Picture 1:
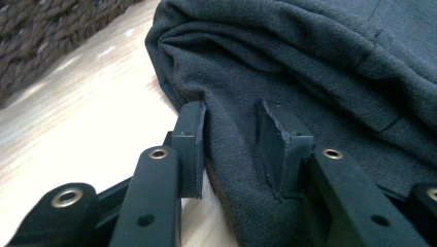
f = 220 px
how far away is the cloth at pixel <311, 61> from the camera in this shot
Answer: Estimated at 3.4 inches.
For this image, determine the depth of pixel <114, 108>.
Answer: Its depth is about 4.6 inches.
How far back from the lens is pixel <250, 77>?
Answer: Looks like 3.9 inches.
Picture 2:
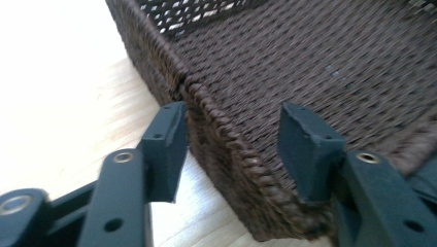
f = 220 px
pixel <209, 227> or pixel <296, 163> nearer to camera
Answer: Pixel <296, 163> is nearer the lens.
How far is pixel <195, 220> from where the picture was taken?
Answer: Estimated at 7.5 inches.
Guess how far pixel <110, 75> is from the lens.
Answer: It's 10.4 inches away.
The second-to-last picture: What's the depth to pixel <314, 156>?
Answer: Roughly 2.9 inches from the viewpoint.
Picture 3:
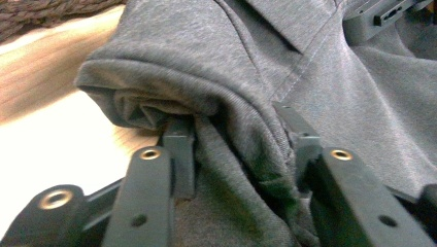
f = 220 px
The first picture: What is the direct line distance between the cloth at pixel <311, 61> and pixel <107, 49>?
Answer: About 4.4 inches.
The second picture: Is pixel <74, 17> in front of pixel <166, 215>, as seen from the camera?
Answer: No.
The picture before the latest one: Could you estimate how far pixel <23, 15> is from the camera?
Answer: Estimated at 12.3 inches.
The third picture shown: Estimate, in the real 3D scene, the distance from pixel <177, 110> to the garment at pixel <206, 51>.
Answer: roughly 0.9 inches
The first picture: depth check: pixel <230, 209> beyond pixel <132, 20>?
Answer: No.
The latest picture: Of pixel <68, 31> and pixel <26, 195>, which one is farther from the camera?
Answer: Pixel <68, 31>, by depth.
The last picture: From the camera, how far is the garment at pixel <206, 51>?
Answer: I'd say 3.0 inches.
